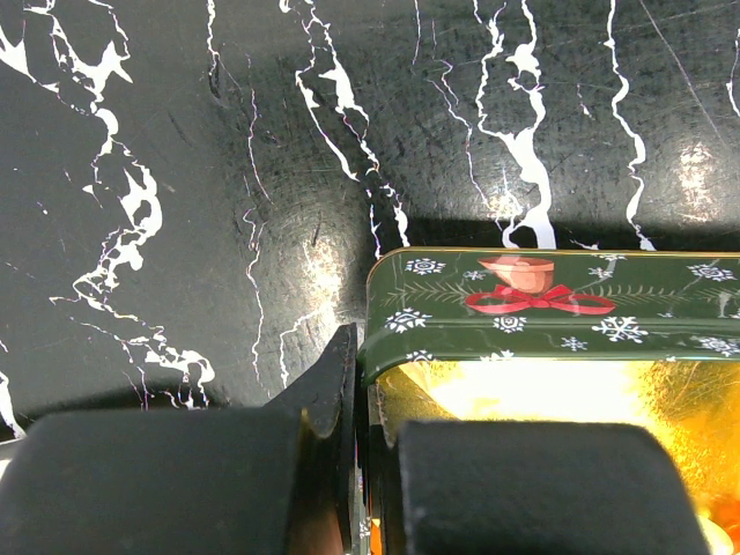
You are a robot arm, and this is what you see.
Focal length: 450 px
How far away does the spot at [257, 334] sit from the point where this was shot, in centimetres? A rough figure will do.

The depth is 19 cm.

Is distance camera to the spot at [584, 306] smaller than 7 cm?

no

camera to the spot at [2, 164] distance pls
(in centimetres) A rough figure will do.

It's 18 cm away.

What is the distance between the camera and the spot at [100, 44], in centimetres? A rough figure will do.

16 cm.

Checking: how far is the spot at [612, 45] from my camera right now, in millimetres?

About 155 mm.

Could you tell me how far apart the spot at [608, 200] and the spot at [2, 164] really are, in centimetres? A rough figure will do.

Approximately 24 cm.

